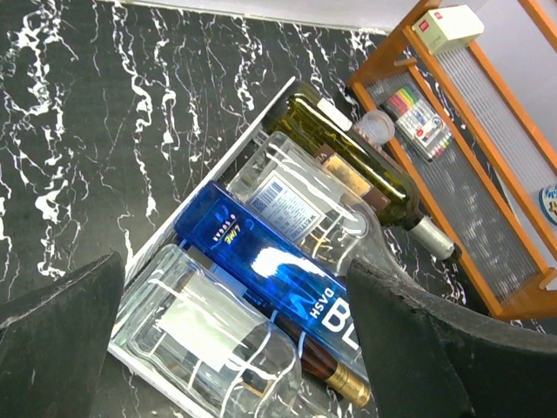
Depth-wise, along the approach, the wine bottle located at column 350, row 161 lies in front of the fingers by 0.233 metres.
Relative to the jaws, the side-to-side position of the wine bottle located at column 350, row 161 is 0.129 metres right.
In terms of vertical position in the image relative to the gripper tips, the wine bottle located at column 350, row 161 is further up.
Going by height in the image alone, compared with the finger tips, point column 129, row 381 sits lower.
